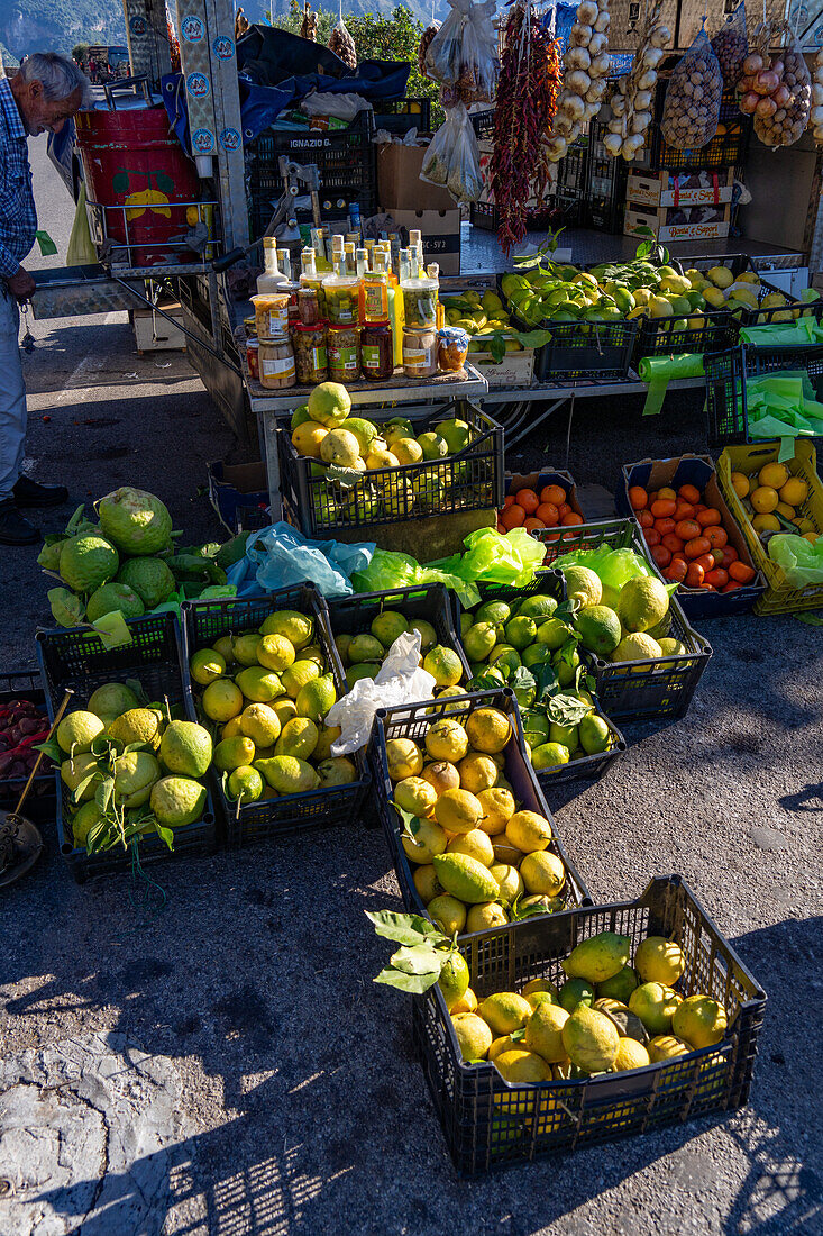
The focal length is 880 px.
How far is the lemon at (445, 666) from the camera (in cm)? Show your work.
Edges: (431, 649), (458, 683)
Actual size ~ 17.6 cm
Apparent size = sqrt((458 - 431)**2 + (683 - 649)**2) = 43 px
Distance = focal length * actual size / apparent size = 880 * 17.6 / 43 = 360.2 cm
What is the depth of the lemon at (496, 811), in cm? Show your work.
Edges: (494, 786), (494, 835)
Actual size ~ 16.6 cm
Apparent size = 835 - 786 = 49 px
Distance = focal length * actual size / apparent size = 880 * 16.6 / 49 = 298.1 cm
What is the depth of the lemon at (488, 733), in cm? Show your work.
Edges: (489, 707), (489, 754)
Actual size ~ 17.1 cm
Apparent size = 754 - 707 = 47 px
Distance = focal length * actual size / apparent size = 880 * 17.1 / 47 = 320.2 cm
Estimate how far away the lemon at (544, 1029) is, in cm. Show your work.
Edges: (548, 1001), (548, 1063)
Actual size ~ 16.6 cm
Apparent size = 1063 - 1001 = 62 px
Distance = focal length * actual size / apparent size = 880 * 16.6 / 62 = 235.6 cm
